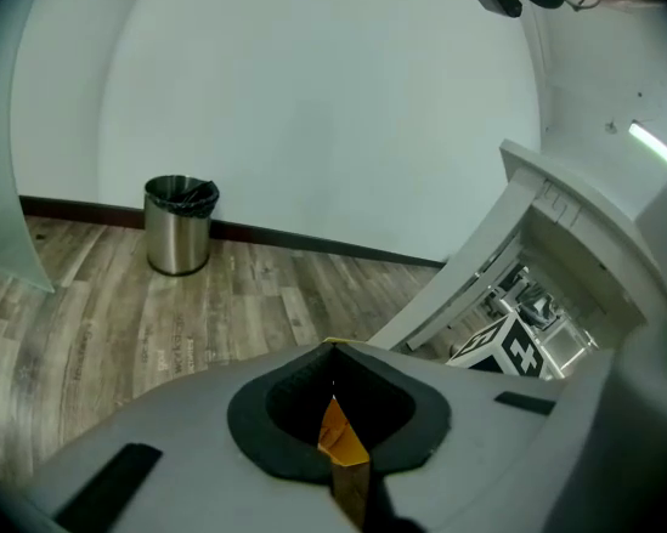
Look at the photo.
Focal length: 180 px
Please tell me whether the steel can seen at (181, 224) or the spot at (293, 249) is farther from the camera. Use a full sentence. Of the pair the steel can seen at (181, 224) and the spot at (293, 249), the one farther out is the spot at (293, 249).
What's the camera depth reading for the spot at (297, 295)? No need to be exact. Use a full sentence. Measured from the camera, the spot at (297, 295) is 778mm away.
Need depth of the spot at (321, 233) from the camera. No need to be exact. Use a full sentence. The spot at (321, 233) sits 1052mm from the camera.
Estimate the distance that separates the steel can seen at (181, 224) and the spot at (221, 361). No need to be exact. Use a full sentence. The straight-line distance between the steel can seen at (181, 224) and the spot at (221, 361) is 414mm.
